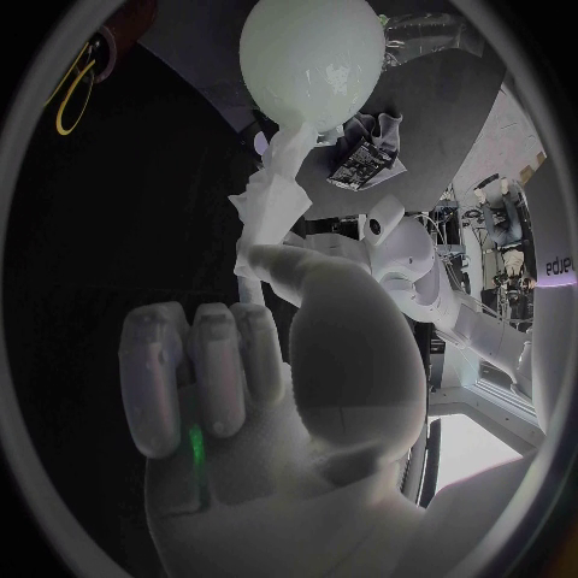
Of pixel (x=396, y=155) and pixel (x=418, y=208), the one farther from the camera is pixel (x=418, y=208).
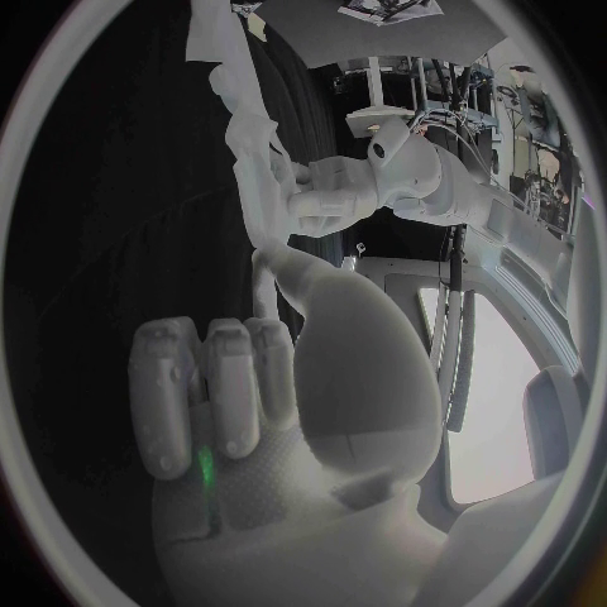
Of pixel (x=321, y=242) and pixel (x=214, y=235), the one farther from the camera is pixel (x=321, y=242).
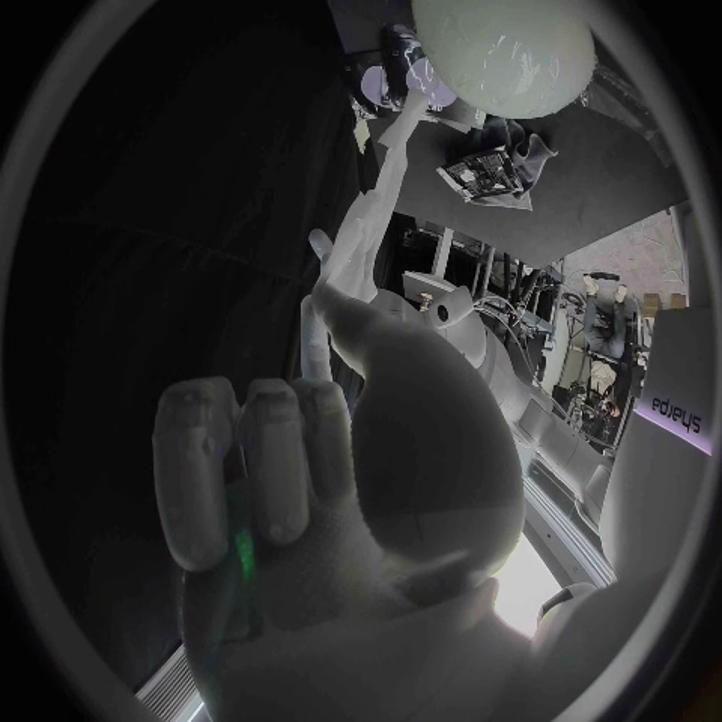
Of pixel (x=513, y=185) and pixel (x=420, y=248), the one farther from the camera is pixel (x=420, y=248).
